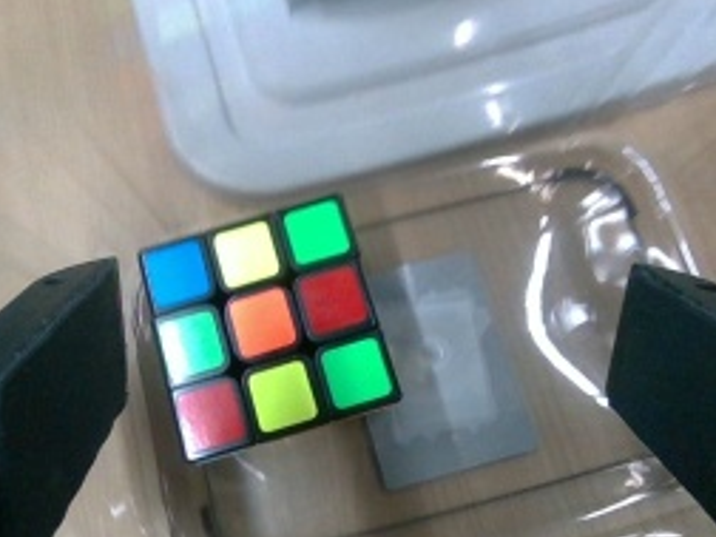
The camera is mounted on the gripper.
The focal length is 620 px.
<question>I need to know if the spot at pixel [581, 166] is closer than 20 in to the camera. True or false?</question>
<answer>true</answer>
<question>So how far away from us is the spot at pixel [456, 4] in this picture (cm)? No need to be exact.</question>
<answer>25 cm</answer>
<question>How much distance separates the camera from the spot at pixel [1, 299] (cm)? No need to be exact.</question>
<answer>21 cm</answer>
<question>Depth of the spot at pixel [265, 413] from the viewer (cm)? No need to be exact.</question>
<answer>15 cm</answer>
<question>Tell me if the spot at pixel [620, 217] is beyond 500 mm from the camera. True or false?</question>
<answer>false</answer>
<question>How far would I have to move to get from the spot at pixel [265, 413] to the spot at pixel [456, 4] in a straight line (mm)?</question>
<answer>183 mm</answer>
